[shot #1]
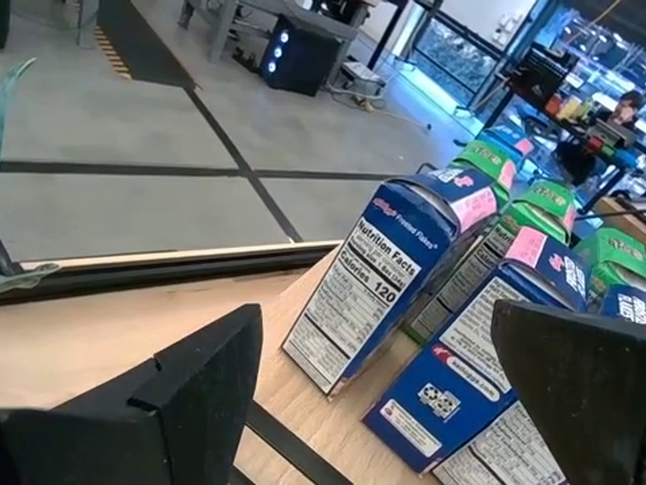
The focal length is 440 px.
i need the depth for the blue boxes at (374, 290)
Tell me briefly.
That's 0.21 meters.
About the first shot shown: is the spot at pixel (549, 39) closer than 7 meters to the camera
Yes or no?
yes
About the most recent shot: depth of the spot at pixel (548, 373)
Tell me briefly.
The spot at pixel (548, 373) sits about 0.08 meters away.
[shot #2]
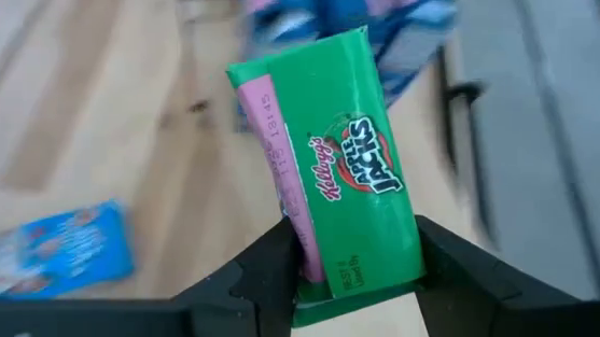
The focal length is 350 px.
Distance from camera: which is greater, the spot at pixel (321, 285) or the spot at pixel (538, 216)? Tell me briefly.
the spot at pixel (538, 216)
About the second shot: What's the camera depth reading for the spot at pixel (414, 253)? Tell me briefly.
The spot at pixel (414, 253) sits about 0.09 meters away.
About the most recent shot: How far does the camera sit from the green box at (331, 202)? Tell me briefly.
About 0.09 meters.
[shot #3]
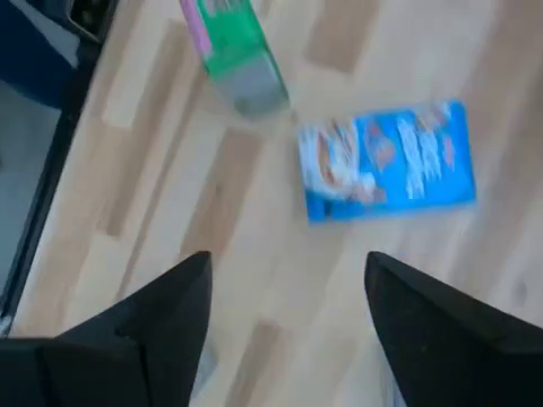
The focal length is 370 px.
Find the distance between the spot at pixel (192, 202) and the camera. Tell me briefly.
It's 0.34 meters away.
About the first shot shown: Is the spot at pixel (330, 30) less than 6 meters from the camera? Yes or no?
yes
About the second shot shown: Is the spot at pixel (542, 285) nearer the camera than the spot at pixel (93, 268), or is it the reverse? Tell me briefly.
Should be the spot at pixel (542, 285).
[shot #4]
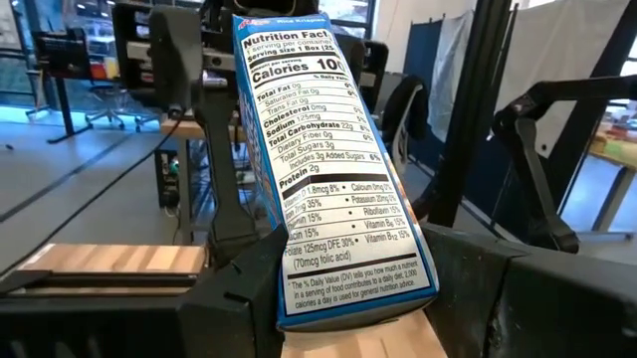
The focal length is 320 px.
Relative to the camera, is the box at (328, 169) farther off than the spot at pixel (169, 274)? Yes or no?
no
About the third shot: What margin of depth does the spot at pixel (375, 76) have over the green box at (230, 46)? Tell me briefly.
It's 0.11 meters deeper.
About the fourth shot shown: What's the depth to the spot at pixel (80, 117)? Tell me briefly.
Maybe 2.85 meters.
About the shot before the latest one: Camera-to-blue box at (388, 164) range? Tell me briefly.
Roughly 0.27 meters from the viewpoint.
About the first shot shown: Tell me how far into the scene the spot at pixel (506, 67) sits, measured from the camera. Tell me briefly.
That's 3.11 meters.
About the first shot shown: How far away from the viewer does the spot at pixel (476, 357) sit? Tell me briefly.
Around 0.19 meters.
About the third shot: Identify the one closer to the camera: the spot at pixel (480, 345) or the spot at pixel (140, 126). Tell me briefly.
The spot at pixel (480, 345).
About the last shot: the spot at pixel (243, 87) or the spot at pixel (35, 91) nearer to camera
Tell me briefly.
Should be the spot at pixel (243, 87).
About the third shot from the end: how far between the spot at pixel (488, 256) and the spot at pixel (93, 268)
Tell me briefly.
Around 0.35 meters.
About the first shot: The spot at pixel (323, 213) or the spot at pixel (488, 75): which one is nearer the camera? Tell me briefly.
It looks like the spot at pixel (323, 213) is nearer.
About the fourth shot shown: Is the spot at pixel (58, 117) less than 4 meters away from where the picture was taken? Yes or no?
yes
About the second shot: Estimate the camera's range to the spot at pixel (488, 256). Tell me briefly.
It's 0.07 meters away.
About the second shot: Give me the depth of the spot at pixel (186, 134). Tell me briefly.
Around 0.45 meters.
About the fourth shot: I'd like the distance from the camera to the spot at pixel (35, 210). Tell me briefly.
1.77 meters.
